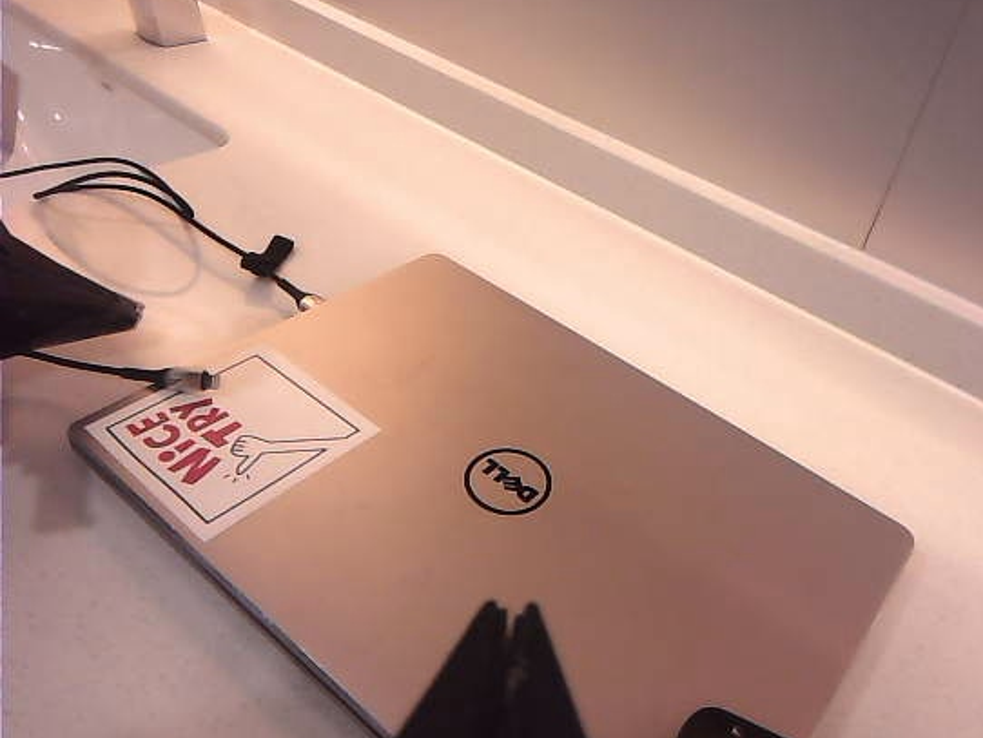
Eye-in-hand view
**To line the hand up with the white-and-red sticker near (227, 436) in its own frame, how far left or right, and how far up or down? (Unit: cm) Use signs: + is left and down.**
[16.0, 15.9]

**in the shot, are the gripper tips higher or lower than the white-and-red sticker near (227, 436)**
lower

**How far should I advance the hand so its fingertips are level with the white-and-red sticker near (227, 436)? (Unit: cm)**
22.5

